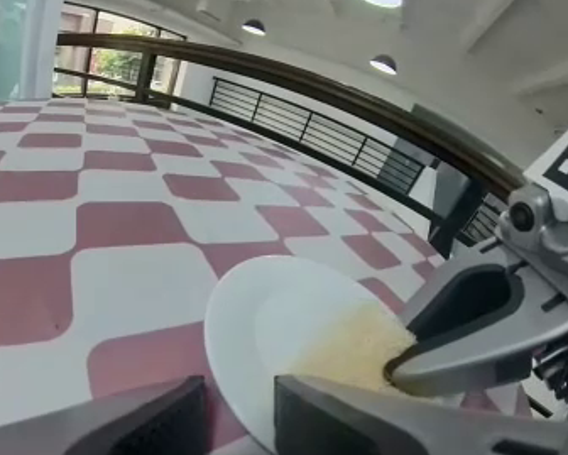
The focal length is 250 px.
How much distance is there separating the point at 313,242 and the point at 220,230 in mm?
106

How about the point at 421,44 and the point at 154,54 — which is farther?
the point at 421,44

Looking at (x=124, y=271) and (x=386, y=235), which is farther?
(x=386, y=235)

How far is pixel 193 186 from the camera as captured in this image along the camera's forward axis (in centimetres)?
28.3

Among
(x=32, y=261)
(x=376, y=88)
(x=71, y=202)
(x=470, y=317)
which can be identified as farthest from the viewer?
(x=376, y=88)

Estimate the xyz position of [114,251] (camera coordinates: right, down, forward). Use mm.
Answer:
(-116, 15, 151)

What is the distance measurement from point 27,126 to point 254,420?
1.601 feet

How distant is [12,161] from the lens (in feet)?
0.600

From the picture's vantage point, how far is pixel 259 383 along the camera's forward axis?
109 millimetres

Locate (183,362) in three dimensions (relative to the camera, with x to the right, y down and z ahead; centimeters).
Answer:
(-4.9, 6.7, 10.9)

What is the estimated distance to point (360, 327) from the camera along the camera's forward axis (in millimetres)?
146

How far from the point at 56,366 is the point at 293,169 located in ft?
1.662

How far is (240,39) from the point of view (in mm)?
5547

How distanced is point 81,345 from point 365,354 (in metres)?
0.153

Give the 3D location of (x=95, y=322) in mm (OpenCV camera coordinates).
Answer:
(-96, 48, 104)

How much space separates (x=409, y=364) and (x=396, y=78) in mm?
6066

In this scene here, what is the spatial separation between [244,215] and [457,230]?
75.6cm

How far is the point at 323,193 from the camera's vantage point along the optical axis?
464mm

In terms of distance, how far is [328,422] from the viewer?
6.3 cm

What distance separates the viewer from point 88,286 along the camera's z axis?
11.9 cm

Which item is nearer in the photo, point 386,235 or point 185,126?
point 386,235

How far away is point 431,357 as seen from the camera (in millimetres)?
120

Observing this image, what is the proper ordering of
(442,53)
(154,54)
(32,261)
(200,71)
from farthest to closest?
1. (200,71)
2. (442,53)
3. (154,54)
4. (32,261)
